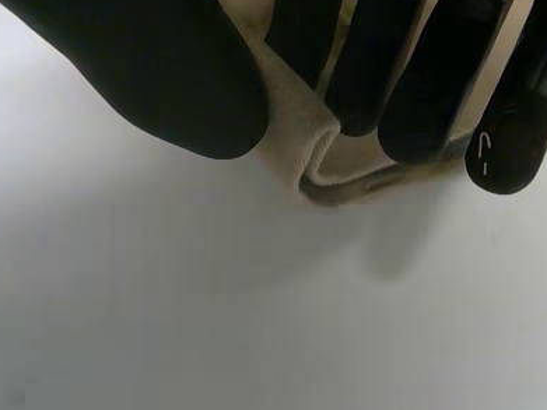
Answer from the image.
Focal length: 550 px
The camera is separated from the point at (x=116, y=154) by 6.1 inches.
The depth of the point at (x=44, y=241) is 5.8 inches.
The distance from the camera to the point at (x=171, y=273) is 5.8 inches.
The point at (x=81, y=407) lies at roughly 5.5 inches from the camera.
The estimated depth of the point at (x=7, y=147) from the camera is 6.0 inches.
